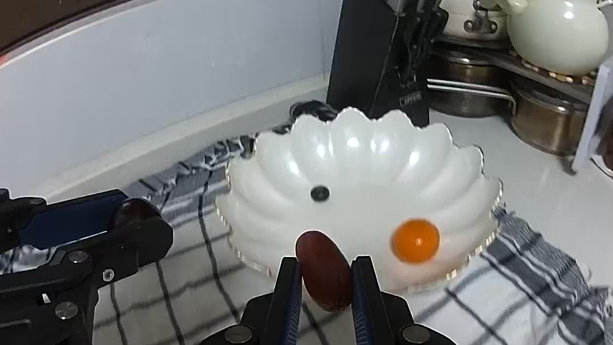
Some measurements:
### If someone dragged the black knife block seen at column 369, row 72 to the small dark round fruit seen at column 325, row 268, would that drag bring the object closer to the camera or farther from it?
closer

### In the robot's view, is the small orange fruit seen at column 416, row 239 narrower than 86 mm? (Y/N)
Y

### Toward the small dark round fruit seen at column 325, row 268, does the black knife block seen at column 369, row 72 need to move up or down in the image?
down

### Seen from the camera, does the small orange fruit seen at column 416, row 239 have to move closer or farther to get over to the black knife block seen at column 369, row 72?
farther

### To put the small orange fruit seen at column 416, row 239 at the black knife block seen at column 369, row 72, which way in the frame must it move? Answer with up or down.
up

